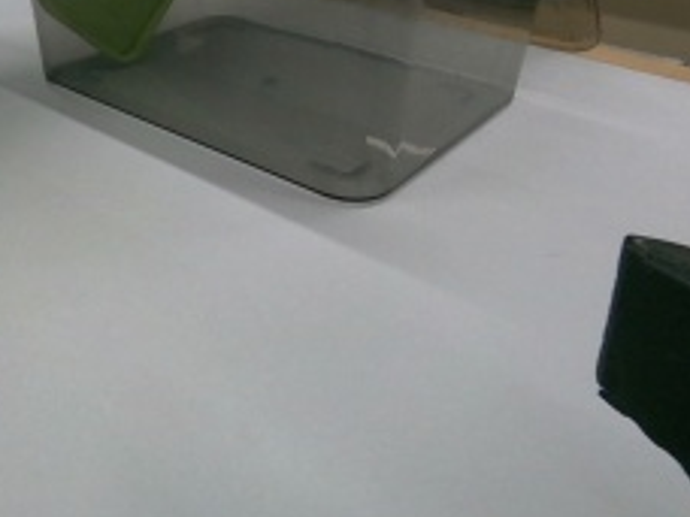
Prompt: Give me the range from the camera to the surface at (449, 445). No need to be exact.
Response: Approx. 18 cm

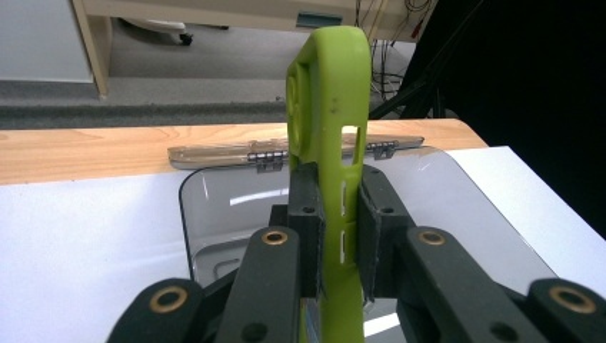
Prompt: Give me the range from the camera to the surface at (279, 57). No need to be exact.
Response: Approx. 187 cm

